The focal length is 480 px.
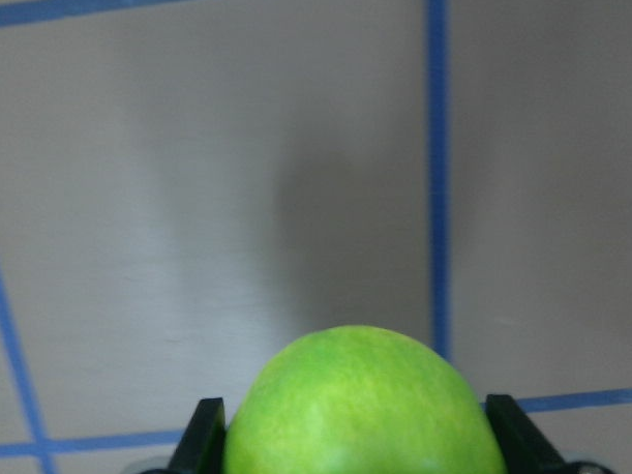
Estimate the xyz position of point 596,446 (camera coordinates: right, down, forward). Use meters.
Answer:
(0.167, 0.125, 0.284)

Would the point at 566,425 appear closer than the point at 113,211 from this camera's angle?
No

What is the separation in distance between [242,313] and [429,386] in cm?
15.2

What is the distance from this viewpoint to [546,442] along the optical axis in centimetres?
11.5

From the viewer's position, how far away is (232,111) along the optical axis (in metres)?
0.235

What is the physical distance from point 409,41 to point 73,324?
23.0 centimetres

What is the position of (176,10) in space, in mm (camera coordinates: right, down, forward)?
(-65, -105, 223)

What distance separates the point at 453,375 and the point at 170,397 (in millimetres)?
193

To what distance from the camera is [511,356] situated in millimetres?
269

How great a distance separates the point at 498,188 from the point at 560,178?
1.23 inches

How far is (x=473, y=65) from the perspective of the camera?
0.751ft

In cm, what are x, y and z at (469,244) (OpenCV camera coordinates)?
(8.0, 0.4, 25.2)

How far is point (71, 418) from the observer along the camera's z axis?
0.926ft

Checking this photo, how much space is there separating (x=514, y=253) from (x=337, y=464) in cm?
17.4

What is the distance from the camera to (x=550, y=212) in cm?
24.7

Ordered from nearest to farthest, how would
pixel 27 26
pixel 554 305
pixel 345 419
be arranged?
pixel 345 419 < pixel 27 26 < pixel 554 305

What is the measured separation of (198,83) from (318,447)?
179mm

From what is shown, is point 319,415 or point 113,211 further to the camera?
point 113,211

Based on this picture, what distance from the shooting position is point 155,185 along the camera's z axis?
0.245 meters

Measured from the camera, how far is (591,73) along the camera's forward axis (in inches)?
9.03

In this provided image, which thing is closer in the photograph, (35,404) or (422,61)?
(422,61)

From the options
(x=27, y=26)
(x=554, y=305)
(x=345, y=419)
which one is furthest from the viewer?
(x=554, y=305)

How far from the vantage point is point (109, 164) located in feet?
0.796
